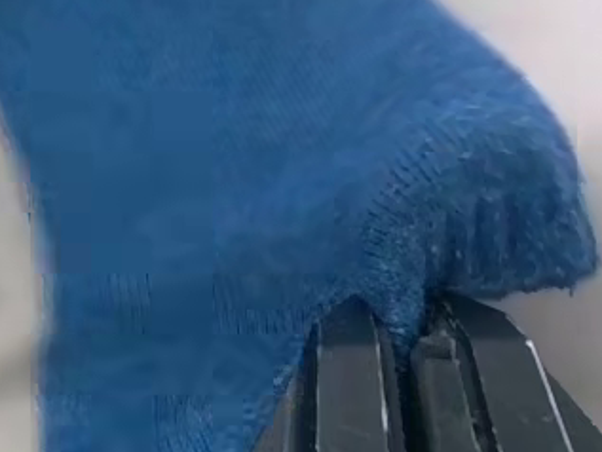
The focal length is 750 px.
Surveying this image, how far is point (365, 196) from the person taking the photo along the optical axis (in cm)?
9.2

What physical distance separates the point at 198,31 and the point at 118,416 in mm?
68

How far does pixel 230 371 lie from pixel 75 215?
1.67 inches

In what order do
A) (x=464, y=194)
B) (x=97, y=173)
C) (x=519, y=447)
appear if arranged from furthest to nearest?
(x=97, y=173), (x=464, y=194), (x=519, y=447)

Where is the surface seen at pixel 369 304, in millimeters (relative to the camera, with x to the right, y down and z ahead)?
(8, 9, 86)

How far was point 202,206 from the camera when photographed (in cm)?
11.4

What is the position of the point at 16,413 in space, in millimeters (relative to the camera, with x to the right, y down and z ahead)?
(-45, 29, 118)

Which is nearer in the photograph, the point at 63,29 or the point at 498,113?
the point at 498,113

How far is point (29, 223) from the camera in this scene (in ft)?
0.455

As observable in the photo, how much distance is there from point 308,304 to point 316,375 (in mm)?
21

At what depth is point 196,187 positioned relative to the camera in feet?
0.384

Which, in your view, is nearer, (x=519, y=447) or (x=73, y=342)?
(x=519, y=447)

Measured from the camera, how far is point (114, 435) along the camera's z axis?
0.099 metres

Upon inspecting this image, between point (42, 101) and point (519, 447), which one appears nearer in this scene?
point (519, 447)

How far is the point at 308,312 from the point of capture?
0.306 ft

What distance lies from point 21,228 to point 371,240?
77 millimetres

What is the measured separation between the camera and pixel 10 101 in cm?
13.7

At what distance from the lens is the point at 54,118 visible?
5.22 inches

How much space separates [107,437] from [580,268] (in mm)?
64

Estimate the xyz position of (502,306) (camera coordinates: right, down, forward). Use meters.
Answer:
(0.029, 0.012, 0.108)

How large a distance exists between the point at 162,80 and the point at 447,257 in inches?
2.58

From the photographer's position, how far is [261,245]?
0.336 feet

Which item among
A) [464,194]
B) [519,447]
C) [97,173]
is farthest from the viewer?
[97,173]
